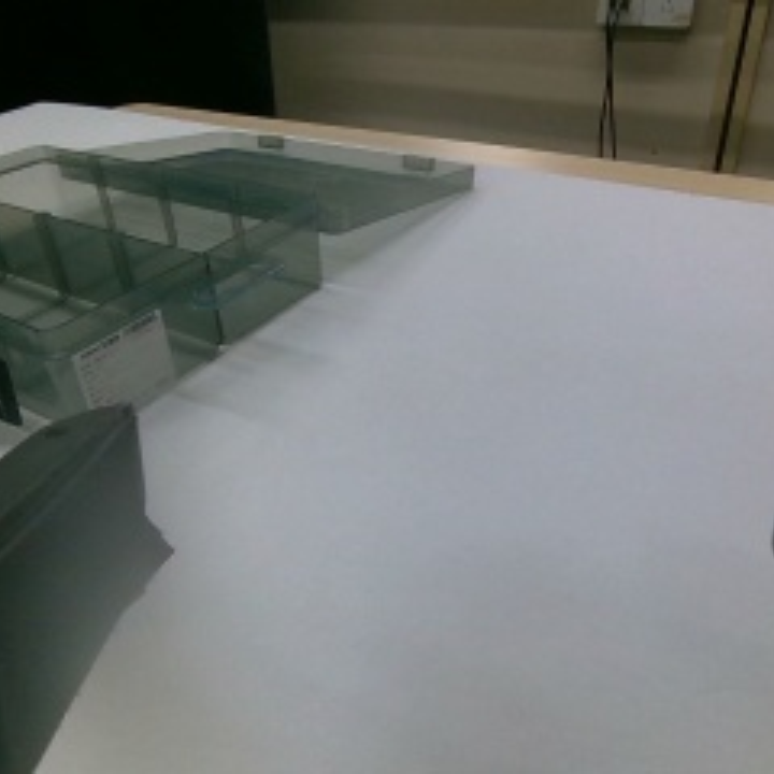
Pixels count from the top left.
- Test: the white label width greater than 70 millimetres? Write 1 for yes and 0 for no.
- 0
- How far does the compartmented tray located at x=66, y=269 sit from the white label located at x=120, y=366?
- 102 millimetres.
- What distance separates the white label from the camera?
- 227 millimetres.
